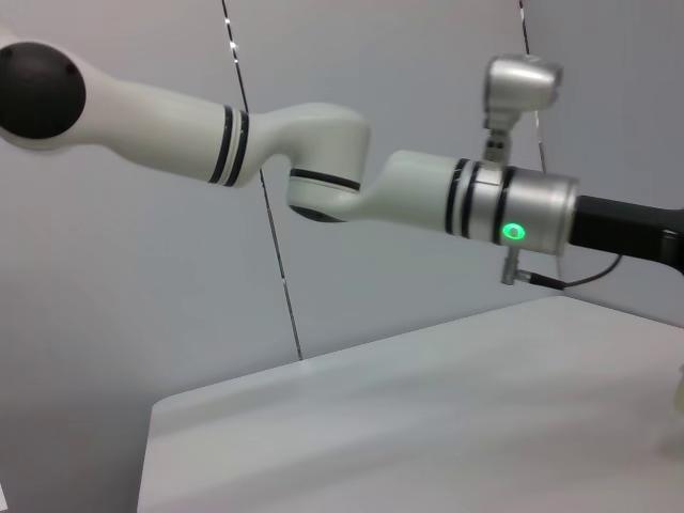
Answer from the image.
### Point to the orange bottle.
not found

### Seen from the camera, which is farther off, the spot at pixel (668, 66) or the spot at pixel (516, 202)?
the spot at pixel (668, 66)

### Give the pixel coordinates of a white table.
(429, 429)

